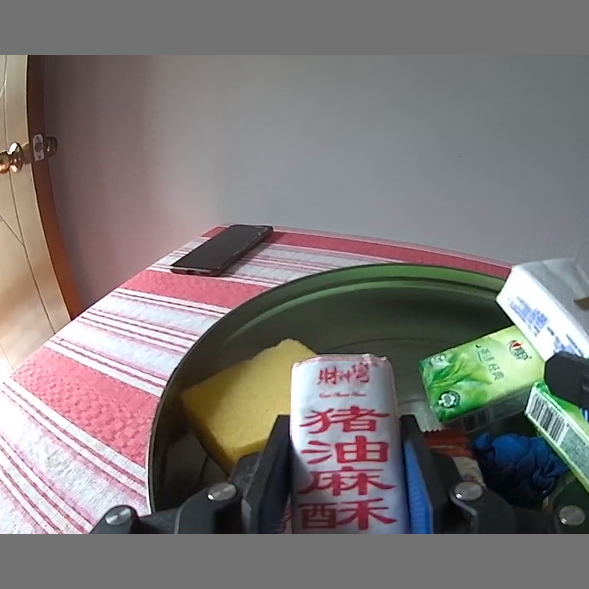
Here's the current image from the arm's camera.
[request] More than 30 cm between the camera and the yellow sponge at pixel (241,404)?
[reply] No
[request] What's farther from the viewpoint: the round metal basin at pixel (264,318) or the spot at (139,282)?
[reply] spot at (139,282)
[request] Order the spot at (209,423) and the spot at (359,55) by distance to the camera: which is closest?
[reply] spot at (209,423)
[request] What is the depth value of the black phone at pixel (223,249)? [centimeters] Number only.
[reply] 44
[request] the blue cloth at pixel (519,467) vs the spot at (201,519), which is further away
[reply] blue cloth at pixel (519,467)
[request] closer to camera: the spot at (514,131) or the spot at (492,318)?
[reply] spot at (492,318)
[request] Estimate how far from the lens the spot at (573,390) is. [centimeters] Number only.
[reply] 9
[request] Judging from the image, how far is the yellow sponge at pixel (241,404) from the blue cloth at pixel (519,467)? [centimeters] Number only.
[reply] 13
